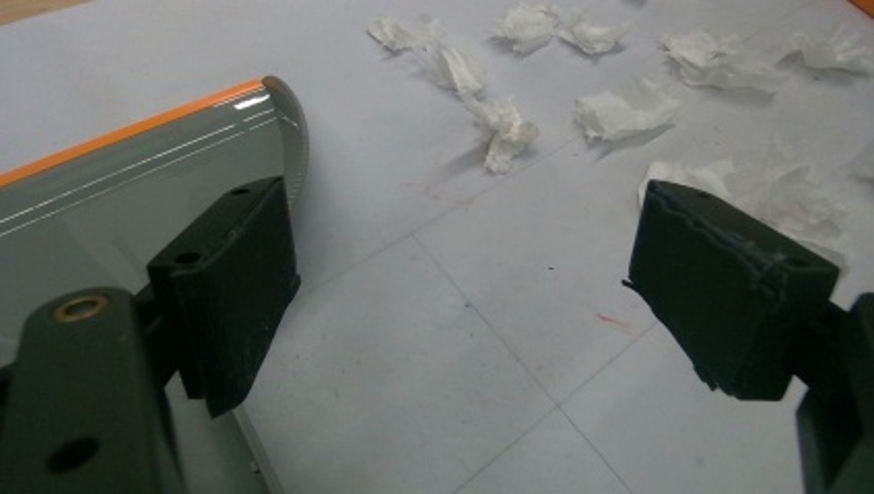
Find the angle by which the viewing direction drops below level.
57 deg
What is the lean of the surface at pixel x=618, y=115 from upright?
81 deg
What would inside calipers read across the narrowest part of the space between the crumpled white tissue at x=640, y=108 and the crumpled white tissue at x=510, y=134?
29 millimeters
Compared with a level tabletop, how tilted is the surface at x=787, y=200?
71 deg
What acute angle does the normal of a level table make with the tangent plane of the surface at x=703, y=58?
85 deg
